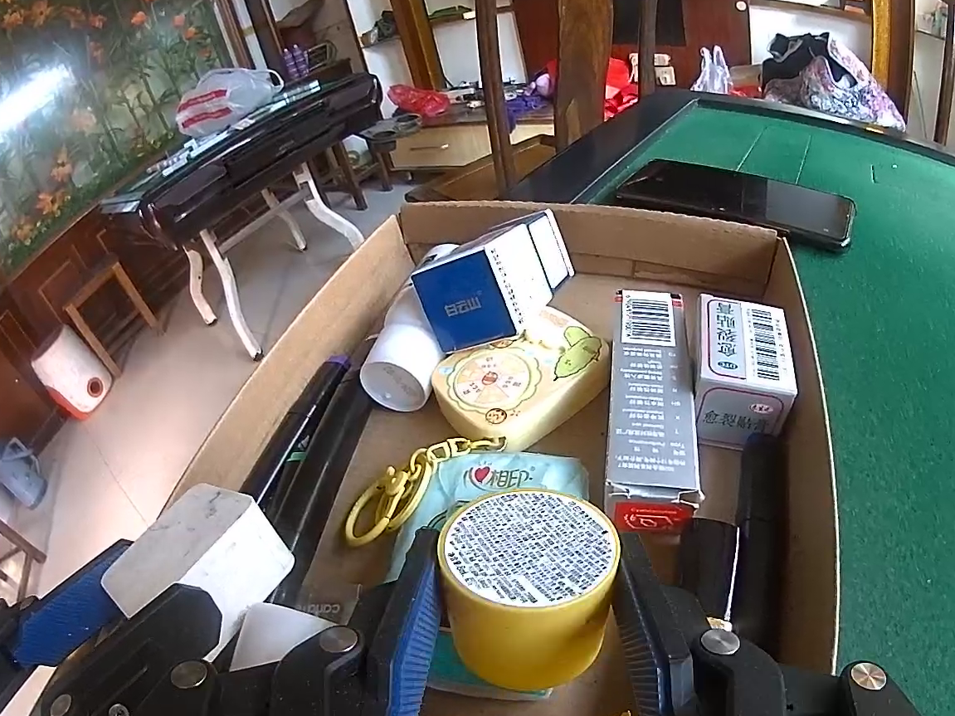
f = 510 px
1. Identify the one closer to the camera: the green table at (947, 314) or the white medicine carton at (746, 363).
The white medicine carton
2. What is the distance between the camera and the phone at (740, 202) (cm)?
Around 28.2 centimetres
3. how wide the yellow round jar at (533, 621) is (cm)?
Around 3.5 centimetres
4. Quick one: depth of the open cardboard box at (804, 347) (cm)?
Around 15.8 centimetres
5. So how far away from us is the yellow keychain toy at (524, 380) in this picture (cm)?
Around 17.8 centimetres
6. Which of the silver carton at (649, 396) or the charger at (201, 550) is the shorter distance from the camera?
The charger
